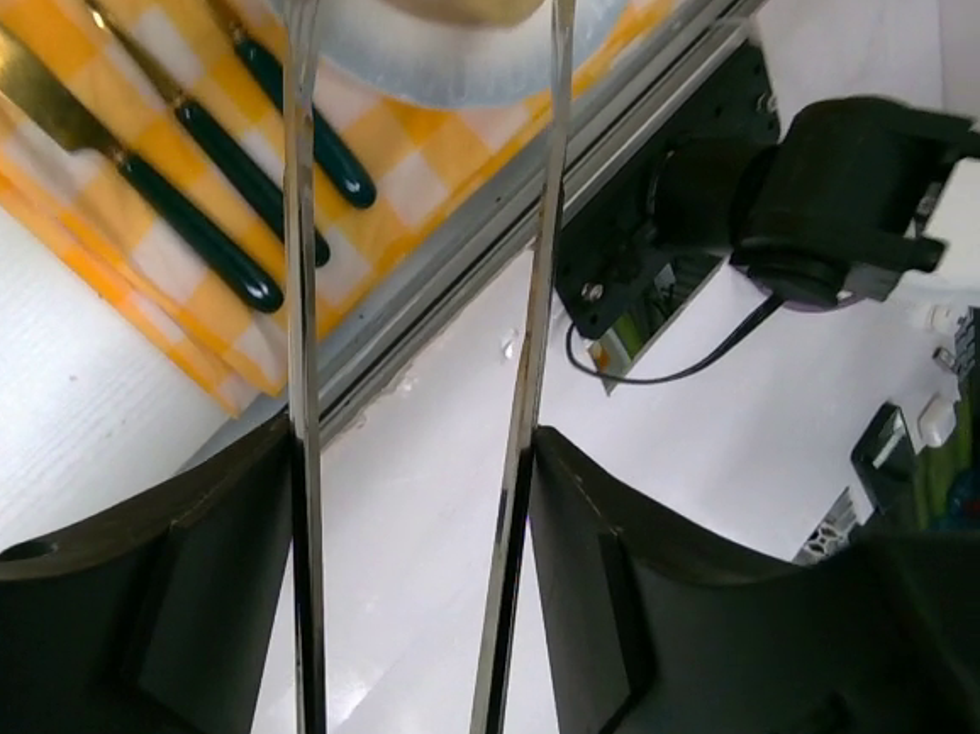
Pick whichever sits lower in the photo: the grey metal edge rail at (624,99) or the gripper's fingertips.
In the photo, the gripper's fingertips appear lower than the grey metal edge rail at (624,99).
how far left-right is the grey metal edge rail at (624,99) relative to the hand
From here, 11 centimetres right.
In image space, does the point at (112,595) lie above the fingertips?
No.
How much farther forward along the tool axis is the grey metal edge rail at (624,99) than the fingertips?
Roughly 28 centimetres.
